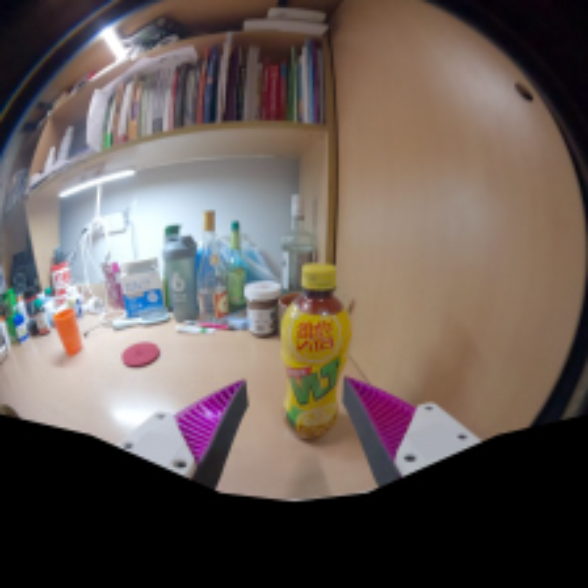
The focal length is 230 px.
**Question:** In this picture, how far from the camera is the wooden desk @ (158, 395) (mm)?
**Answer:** Around 288 mm.

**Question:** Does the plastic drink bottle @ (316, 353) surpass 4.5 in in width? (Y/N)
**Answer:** N.

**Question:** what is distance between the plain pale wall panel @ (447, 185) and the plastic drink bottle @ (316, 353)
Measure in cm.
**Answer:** Somewhere around 21.6 cm.

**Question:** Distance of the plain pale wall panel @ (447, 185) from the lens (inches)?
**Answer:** It's about 7.0 in away.

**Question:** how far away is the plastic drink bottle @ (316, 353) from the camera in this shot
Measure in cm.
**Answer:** Roughly 19.8 cm from the viewpoint.

